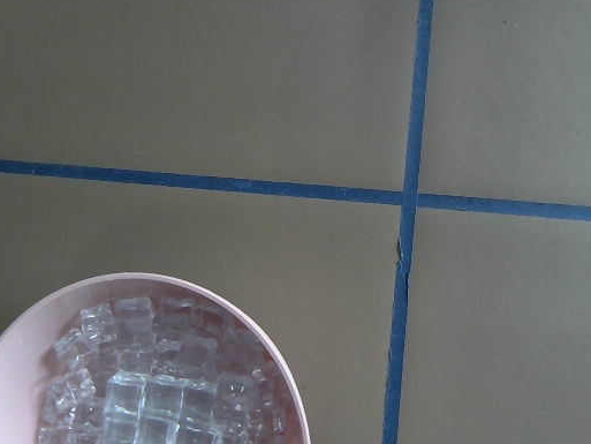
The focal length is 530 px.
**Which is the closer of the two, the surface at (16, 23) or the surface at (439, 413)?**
the surface at (439, 413)

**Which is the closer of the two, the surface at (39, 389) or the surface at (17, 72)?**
the surface at (39, 389)

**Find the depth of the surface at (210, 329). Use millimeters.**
346 mm

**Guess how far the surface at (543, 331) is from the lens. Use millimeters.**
361 mm

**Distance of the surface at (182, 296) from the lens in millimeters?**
346 mm

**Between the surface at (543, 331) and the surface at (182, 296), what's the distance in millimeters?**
244 mm

